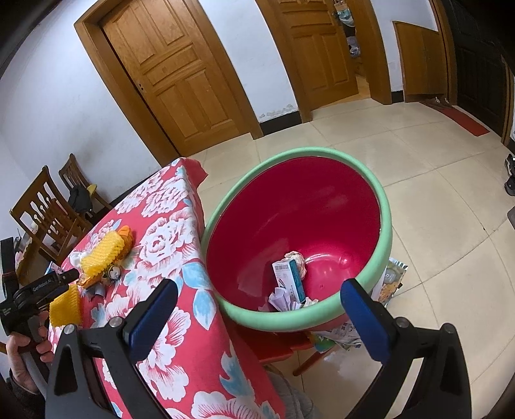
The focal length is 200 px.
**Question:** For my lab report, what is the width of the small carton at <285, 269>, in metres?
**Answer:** 0.05 metres.

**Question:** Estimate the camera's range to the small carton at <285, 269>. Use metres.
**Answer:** 0.38 metres.

